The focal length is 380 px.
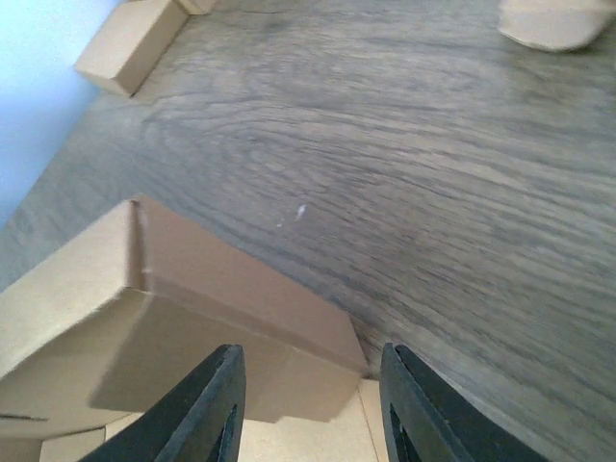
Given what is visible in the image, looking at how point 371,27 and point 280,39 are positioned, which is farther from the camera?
point 280,39

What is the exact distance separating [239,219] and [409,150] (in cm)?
13.1

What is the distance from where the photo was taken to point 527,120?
0.192 meters

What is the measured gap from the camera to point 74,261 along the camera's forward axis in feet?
0.356

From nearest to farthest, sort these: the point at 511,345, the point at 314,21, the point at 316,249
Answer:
the point at 511,345, the point at 316,249, the point at 314,21

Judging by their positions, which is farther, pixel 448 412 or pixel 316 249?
pixel 316 249

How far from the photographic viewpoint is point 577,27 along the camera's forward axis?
0.183 metres

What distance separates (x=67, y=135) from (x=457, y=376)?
701mm

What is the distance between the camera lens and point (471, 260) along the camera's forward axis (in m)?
0.178

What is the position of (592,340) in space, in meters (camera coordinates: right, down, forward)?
(0.109, 0.042, 0.142)

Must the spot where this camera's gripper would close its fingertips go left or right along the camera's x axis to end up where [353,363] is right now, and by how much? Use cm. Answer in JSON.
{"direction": "right", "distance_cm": 1.9}

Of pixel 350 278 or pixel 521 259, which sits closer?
pixel 521 259

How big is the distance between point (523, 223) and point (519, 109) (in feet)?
0.220

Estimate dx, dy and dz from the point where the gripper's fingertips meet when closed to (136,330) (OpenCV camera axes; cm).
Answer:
(-4.5, -0.9, 0.1)

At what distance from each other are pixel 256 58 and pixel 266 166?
0.144 metres

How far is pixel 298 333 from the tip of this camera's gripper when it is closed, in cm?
4.1

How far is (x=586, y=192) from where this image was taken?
0.164 metres

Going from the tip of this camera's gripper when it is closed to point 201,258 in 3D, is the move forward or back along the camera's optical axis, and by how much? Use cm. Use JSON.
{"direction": "forward", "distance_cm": 2.0}

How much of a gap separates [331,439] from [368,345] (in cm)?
4.8

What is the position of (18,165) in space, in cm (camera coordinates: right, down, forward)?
(-46.3, -10.6, 59.8)

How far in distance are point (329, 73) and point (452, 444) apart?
28.5cm

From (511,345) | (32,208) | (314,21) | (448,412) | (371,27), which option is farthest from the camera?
(32,208)

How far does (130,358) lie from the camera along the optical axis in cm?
10.3

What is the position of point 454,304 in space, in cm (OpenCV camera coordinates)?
(6.9, 3.4, 17.4)

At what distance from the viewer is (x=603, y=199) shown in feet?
0.523

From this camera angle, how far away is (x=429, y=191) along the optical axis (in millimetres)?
205

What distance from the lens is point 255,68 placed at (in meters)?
0.358
